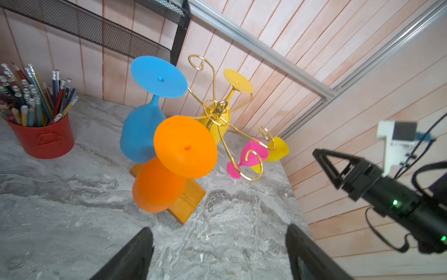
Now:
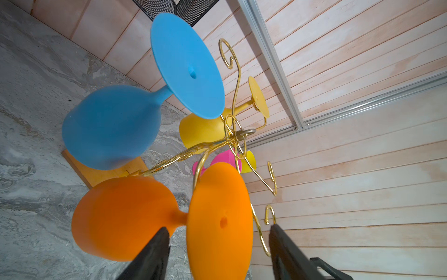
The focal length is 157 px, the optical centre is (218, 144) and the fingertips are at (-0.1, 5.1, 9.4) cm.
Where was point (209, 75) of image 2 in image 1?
[172, 75]
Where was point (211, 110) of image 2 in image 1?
[177, 91]
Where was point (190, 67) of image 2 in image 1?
[159, 77]
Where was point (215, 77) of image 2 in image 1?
[178, 77]
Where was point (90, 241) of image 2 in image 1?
[144, 200]
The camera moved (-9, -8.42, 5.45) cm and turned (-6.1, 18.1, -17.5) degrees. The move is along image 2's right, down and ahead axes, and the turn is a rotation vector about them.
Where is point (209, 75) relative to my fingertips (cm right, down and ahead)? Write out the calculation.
Same point in image 1: (172, 75)
Lens distortion: small
Corrected for the turn = (172, 75) rotated by (6.1, -18.1, 17.5) degrees = (139, 21)
Parallax in x = 139 - 209 = -70 px
Pixels from centre = 139 - 218 = -79 px
Depth = (focal length * move right - pixels from centre * move ahead) / parallax = (157 * (-9) - (-79) * 5.45) / (-70) = (-1413 - (-430.55)) / (-70) = -982.45 / (-70) = 14.0 cm
Right of the camera ~ -0.8 cm
Down from the camera ~ -5.8 cm
Offset = (right, down, depth) - fingertips = (-0.8, -5.8, 14.0) - (-0.1, 5.1, 9.4) = (-0.7, -10.9, 4.6) cm
If I closed now, would that point be between the fingertips? no
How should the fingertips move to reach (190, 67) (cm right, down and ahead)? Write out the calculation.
Same point in image 1: (159, 77)
Lens distortion: small
Corrected for the turn = (159, 77) rotated by (6.1, -18.1, 17.5) degrees = (121, 15)
Parallax in x = 121 - 190 = -69 px
Pixels from centre = 121 - 218 = -97 px
Depth = (focal length * move right - pixels from centre * move ahead) / parallax = (157 * (-9) - (-97) * 5.45) / (-69) = (-1413 - (-528.65)) / (-69) = -884.35 / (-69) = 12.8 cm
Right of the camera ~ -2.3 cm
Down from the camera ~ -5.9 cm
Offset = (right, down, depth) - fingertips = (-2.3, -5.9, 12.8) - (-0.1, 5.1, 9.4) = (-2.2, -11.0, 3.4) cm
If I closed now, would that point be between the fingertips? no
